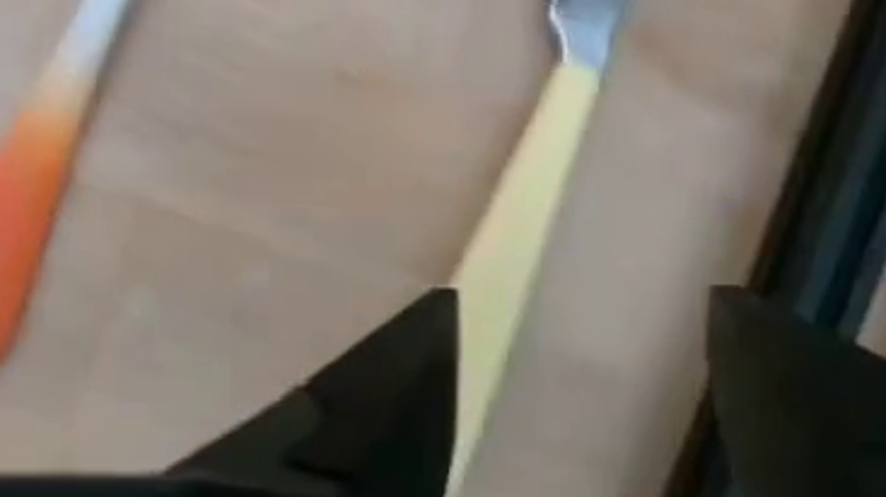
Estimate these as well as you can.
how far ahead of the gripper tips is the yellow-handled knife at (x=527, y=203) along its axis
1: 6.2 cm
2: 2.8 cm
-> 1
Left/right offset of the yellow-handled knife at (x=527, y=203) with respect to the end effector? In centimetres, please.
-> 0.6 cm to the left.
